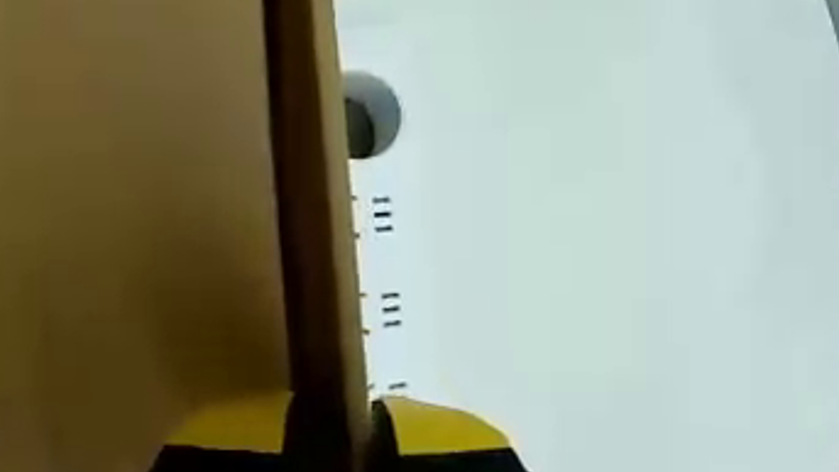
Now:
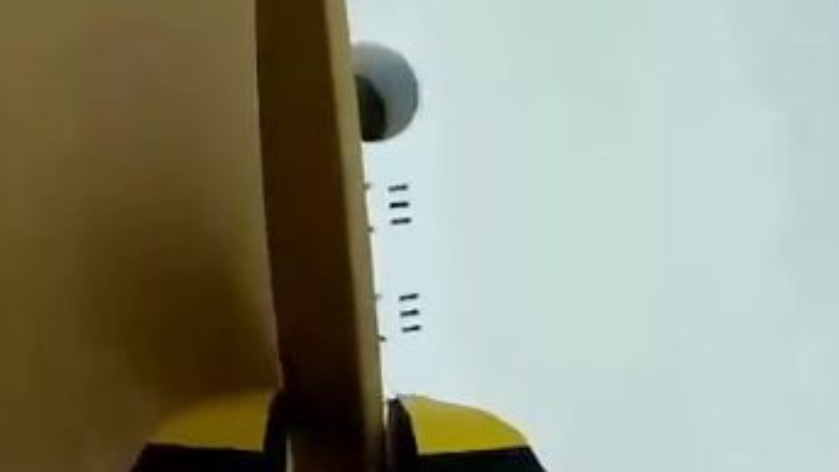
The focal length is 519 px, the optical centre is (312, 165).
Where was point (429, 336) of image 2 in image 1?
[412, 332]
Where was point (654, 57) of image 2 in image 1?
[635, 75]
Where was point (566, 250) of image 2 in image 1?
[545, 259]
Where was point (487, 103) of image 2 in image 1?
[469, 122]
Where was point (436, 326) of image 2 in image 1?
[419, 328]
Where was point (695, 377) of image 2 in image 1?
[678, 383]
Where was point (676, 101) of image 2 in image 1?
[657, 117]
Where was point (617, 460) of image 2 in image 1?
[600, 462]
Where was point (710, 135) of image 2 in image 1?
[692, 150]
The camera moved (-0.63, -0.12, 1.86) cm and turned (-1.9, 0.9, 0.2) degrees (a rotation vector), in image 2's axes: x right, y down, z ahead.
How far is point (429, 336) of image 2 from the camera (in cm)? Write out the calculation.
In image 1: (412, 332)
Lens distortion: too large to triangulate
Depth by eye: about 18.7 cm
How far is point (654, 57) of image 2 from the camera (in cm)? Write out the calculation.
In image 1: (635, 75)
Lens distortion: too large to triangulate
Depth by eye: about 22.8 cm
